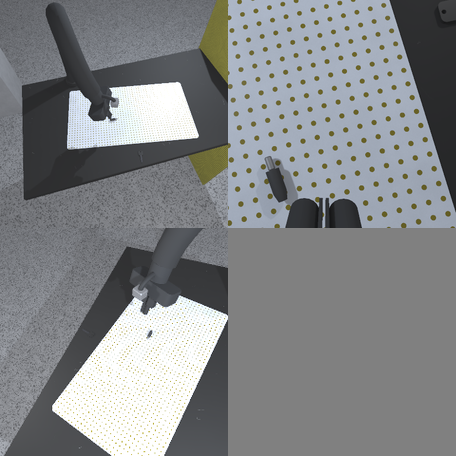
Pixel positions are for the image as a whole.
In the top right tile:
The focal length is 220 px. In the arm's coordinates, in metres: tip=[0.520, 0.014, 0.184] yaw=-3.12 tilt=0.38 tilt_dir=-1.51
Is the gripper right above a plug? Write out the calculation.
Plug: pixel (275, 180)
Going straight down, the gripper lands at: (326, 183)
Gap right in the picture ≈ -0.038 m
Gap up in the picture ≈ 0.003 m
Picture right, in the arm's axes = (cos(yaw), sin(yaw)) = (cos(-3.12), sin(-3.12)) = (-1.000, -0.022)
Picture up, in the arm's axes = (-sin(yaw), cos(yaw)) = (0.022, -1.000)
Move = gap right × picture right + gap up × picture up = -0.038 × (-1.000, -0.022) + 0.003 × (0.022, -1.000) = (0.038, -0.002) m
Goal = tip + move = (0.520, 0.014) + (0.038, -0.002) = (0.558, 0.012) m
Length of the move = √(0.038² + (-0.002)²) = 0.038 m
Lined up (within 0.02 m)? 0.038 ≥ 0.02, so no
